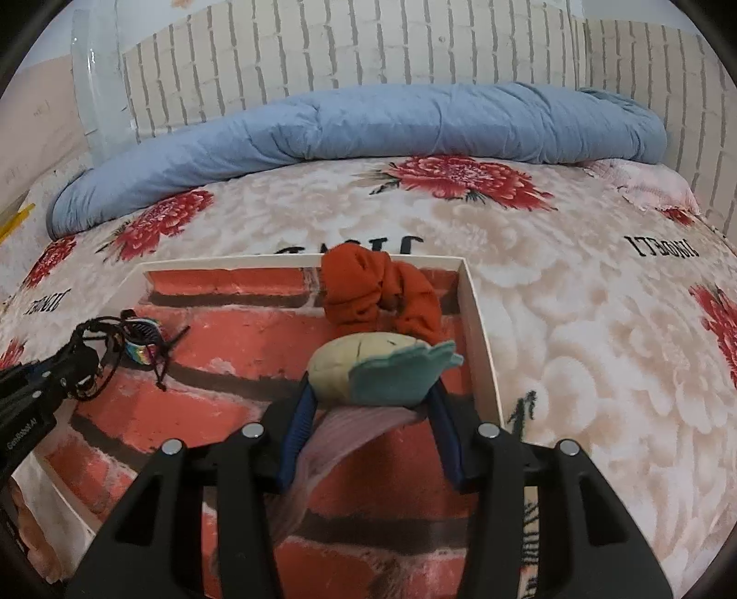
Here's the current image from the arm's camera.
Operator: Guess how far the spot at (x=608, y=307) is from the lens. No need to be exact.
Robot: 18cm
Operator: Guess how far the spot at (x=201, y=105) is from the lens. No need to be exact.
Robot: 69cm
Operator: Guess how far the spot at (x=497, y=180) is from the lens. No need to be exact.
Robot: 40cm
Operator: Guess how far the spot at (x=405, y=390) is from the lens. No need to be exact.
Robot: 9cm
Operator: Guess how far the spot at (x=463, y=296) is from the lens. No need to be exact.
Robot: 20cm
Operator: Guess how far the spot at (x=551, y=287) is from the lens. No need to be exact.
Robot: 21cm
